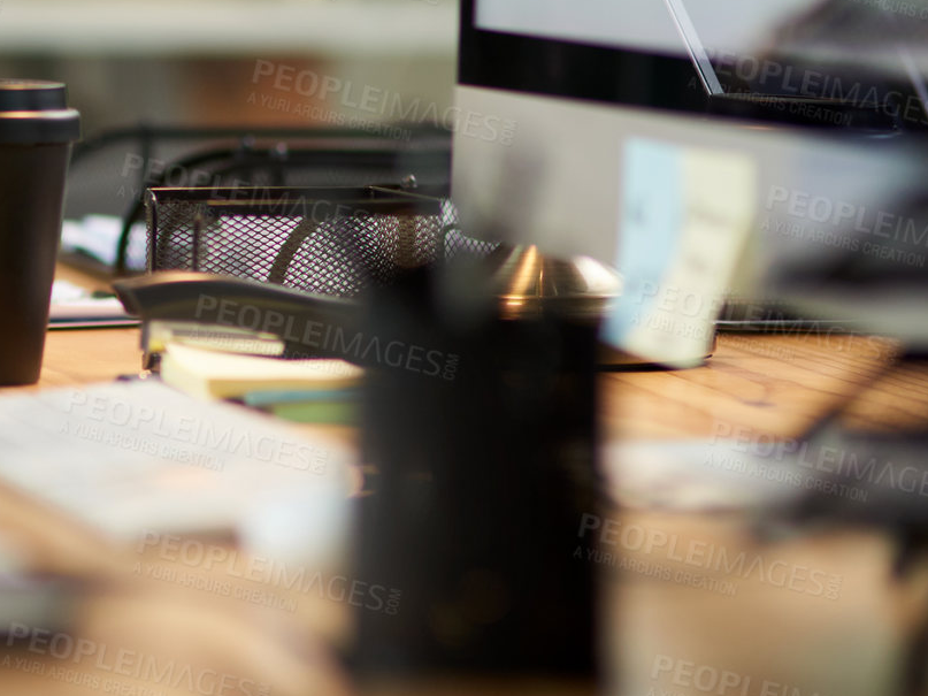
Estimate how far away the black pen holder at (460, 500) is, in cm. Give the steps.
Edge pixels: (439, 265), (423, 677)
Real span ≈ 13.0 cm
Apparent span = √((439 − 423)² + (677 − 265)²) = 412 px
Focal length ≈ 5100 px
Distance from the camera = focal length × real span ÷ apparent span = 5100 × 13.0 ÷ 412 = 160.9 cm
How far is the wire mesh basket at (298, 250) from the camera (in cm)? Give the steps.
Edge pixels: (146, 241), (447, 241)
Real span ≈ 12.2 cm
Apparent span = 447 − 146 = 301 px
Distance from the camera = focal length × real span ÷ apparent span = 5100 × 12.2 ÷ 301 = 206.7 cm
